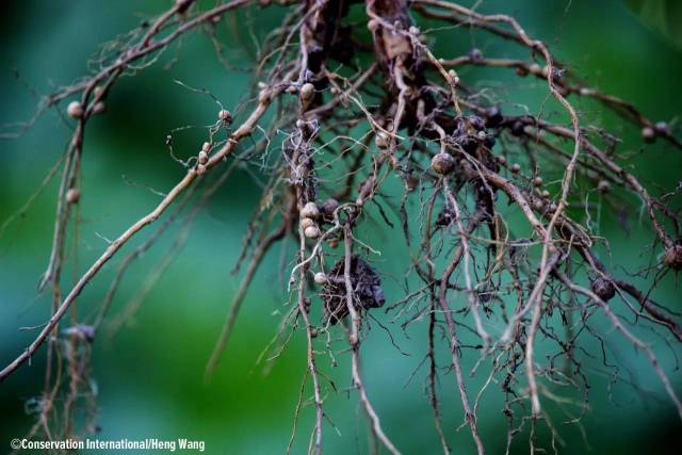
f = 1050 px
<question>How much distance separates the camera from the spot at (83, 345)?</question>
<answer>The spot at (83, 345) sits 28.8 cm from the camera.</answer>
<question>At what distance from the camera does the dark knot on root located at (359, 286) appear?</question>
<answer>The dark knot on root located at (359, 286) sits 23.1 cm from the camera.</answer>
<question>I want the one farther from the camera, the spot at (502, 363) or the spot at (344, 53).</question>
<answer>Between the spot at (502, 363) and the spot at (344, 53), the one lying at greater depth is the spot at (344, 53).</answer>
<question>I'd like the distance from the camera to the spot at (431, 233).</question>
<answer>The estimated depth of the spot at (431, 233) from the camera is 24.3 cm.</answer>
